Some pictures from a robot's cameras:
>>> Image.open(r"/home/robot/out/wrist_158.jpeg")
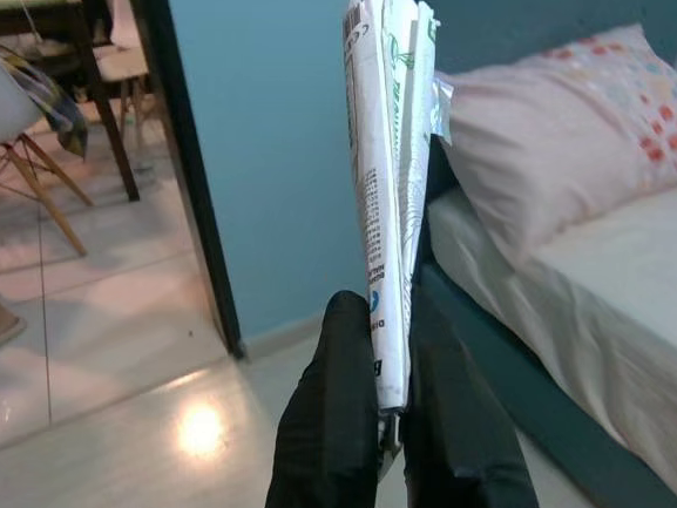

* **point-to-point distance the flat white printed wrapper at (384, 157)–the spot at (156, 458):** 1085 mm
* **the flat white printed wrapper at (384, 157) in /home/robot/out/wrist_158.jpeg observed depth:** 102 mm
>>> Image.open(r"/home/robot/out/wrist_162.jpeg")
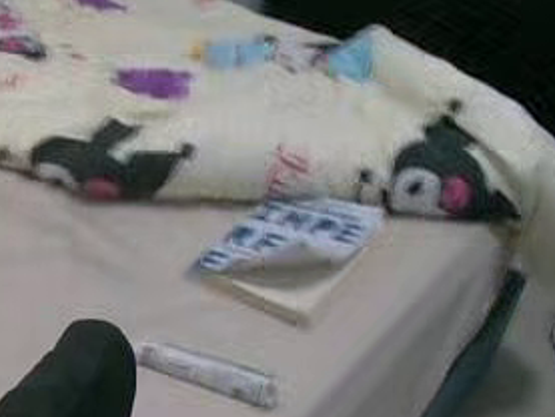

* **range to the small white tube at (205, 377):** 736 mm
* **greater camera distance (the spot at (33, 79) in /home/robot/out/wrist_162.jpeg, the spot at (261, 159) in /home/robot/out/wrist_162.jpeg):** the spot at (33, 79) in /home/robot/out/wrist_162.jpeg
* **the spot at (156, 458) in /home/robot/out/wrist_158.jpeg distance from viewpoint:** 1003 mm
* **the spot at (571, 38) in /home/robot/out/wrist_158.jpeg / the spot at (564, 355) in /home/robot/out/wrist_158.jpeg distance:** 703 mm
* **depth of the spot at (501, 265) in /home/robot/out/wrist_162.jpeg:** 1057 mm
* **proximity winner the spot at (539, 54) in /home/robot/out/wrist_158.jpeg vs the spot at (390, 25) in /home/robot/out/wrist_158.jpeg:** the spot at (390, 25) in /home/robot/out/wrist_158.jpeg
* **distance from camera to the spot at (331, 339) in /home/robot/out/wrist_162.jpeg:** 807 mm
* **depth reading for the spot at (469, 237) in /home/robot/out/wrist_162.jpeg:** 994 mm
